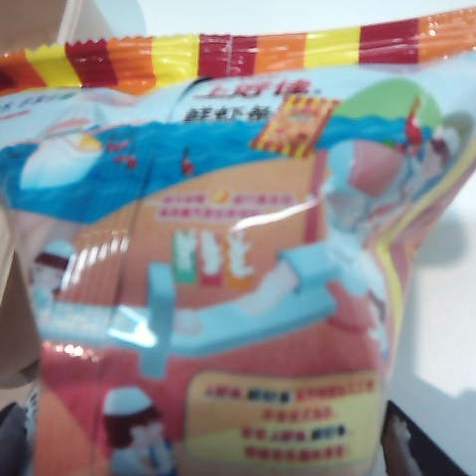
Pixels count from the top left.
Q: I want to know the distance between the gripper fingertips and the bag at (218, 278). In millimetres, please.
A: 45
